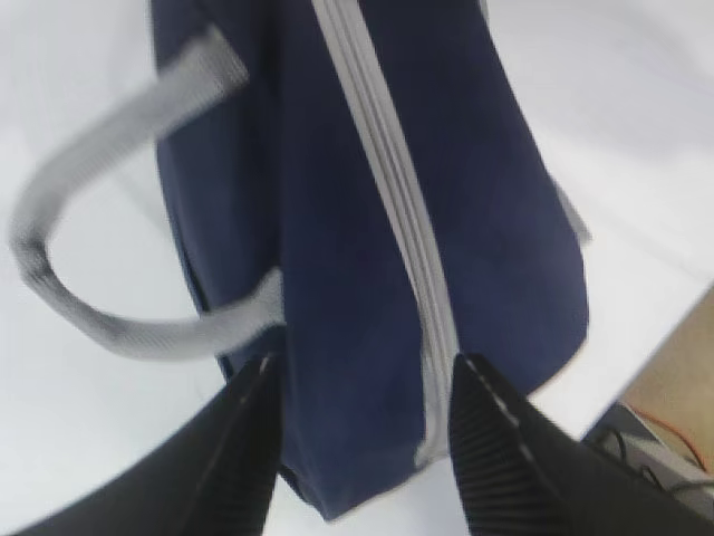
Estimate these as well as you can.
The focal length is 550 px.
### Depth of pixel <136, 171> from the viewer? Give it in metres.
The depth is 0.397 m.

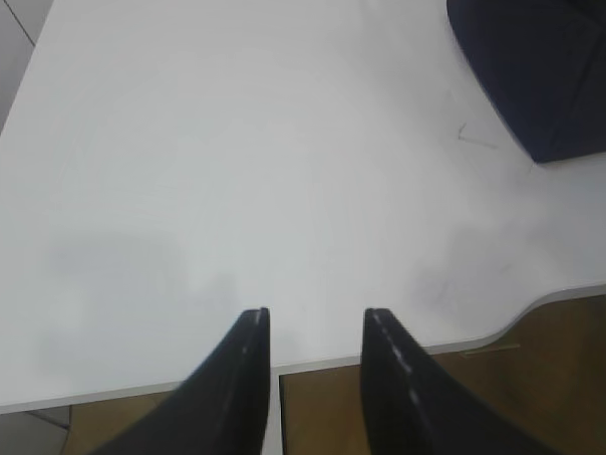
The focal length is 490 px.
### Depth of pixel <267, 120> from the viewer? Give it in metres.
The depth is 0.470 m.

